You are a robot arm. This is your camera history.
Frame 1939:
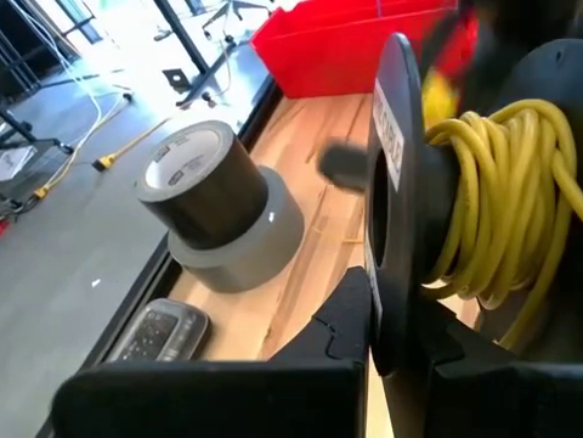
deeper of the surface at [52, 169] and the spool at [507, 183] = surface at [52, 169]
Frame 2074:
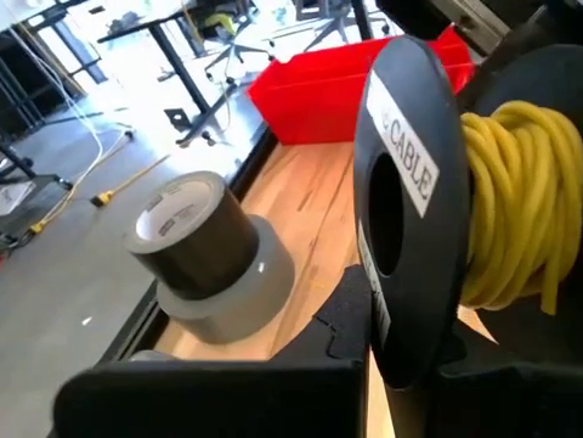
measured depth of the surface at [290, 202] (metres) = 0.53
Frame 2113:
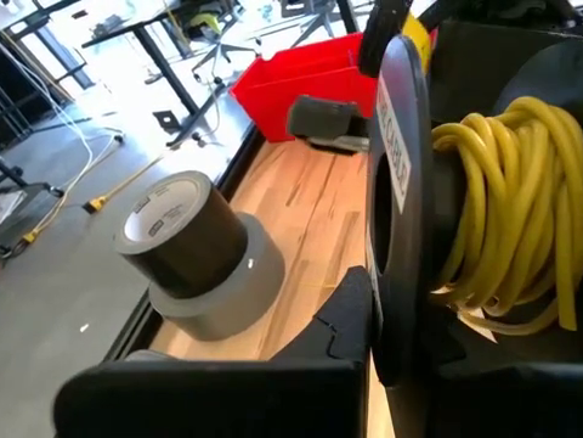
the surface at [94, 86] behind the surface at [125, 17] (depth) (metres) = 1.66
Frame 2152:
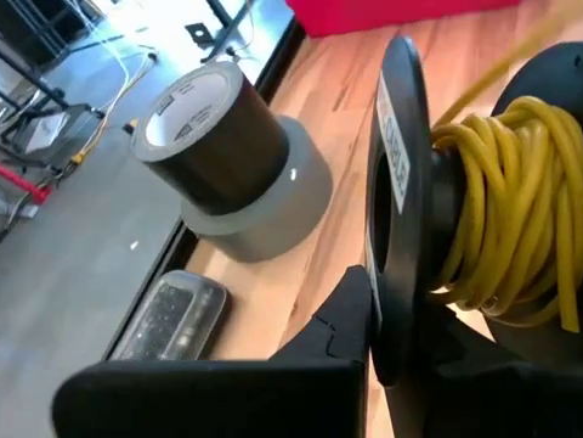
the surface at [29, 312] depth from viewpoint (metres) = 2.06
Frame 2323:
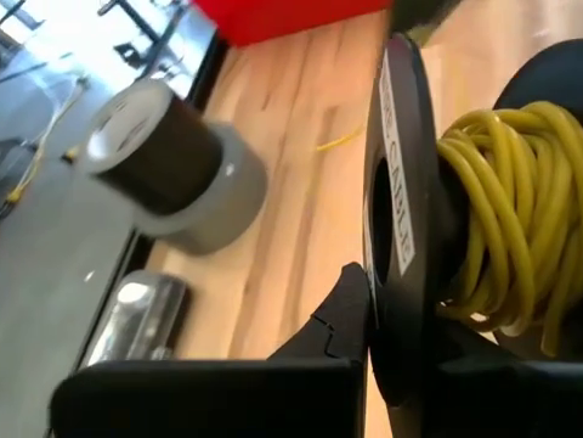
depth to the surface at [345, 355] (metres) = 0.06
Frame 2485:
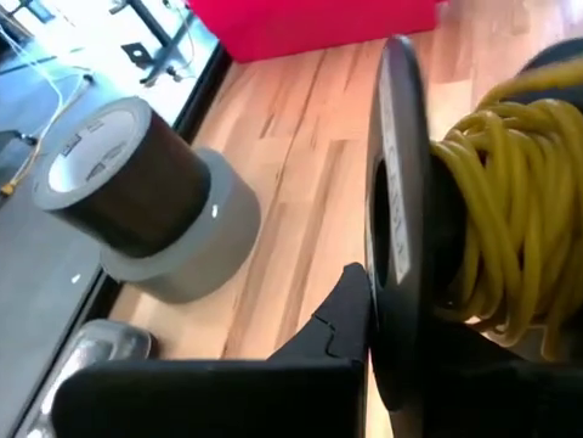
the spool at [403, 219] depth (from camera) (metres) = 0.07
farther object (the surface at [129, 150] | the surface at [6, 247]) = surface at [6, 247]
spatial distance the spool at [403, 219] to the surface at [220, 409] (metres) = 0.05
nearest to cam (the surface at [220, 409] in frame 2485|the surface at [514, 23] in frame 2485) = surface at [220, 409] in frame 2485
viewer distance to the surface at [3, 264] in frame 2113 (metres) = 2.68
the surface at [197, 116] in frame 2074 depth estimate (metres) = 3.14
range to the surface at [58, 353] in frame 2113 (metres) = 1.82
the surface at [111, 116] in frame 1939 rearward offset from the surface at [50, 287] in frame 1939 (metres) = 1.25
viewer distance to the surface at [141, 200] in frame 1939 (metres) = 0.35
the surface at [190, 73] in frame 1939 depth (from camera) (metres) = 3.14
